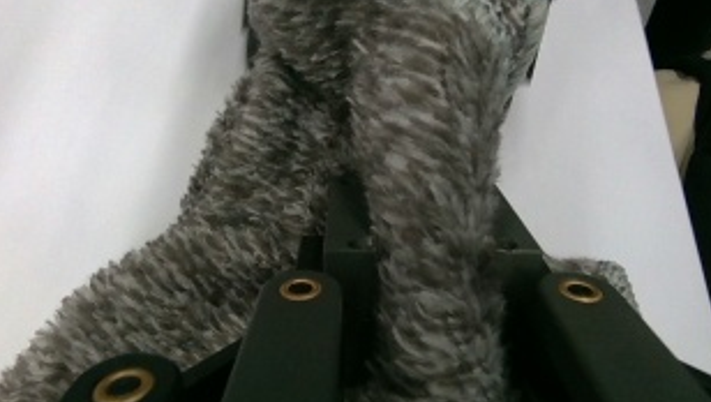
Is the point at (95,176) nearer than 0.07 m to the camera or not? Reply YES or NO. NO
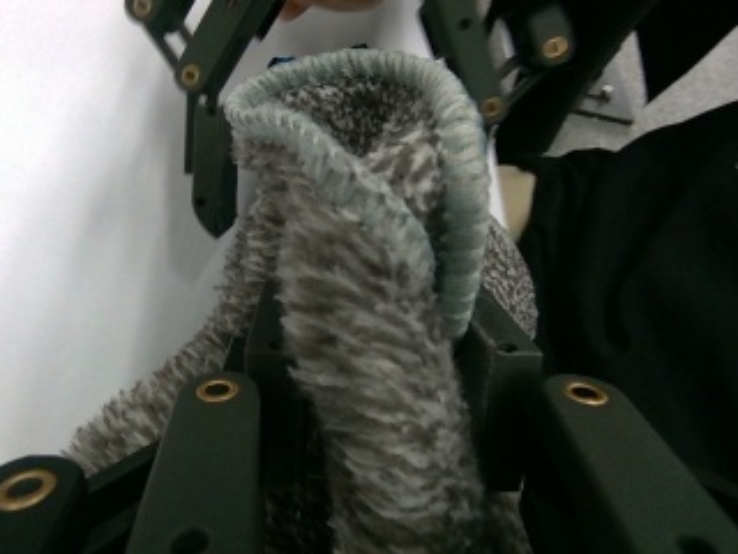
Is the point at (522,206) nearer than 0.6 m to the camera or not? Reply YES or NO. YES
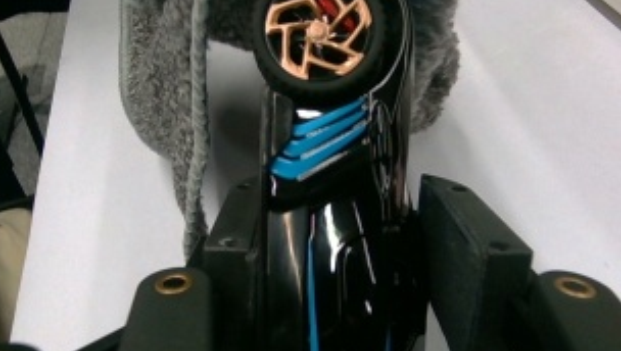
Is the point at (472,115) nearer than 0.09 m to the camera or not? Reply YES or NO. NO
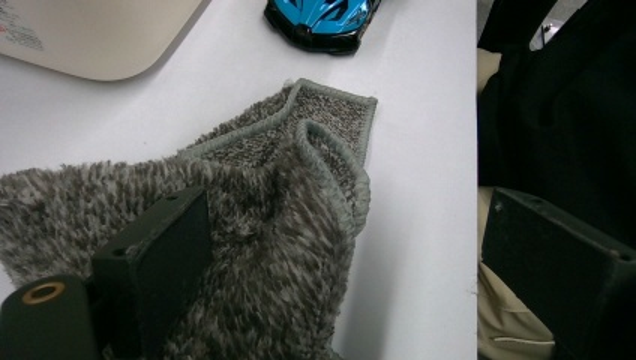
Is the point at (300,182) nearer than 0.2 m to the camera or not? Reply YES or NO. YES
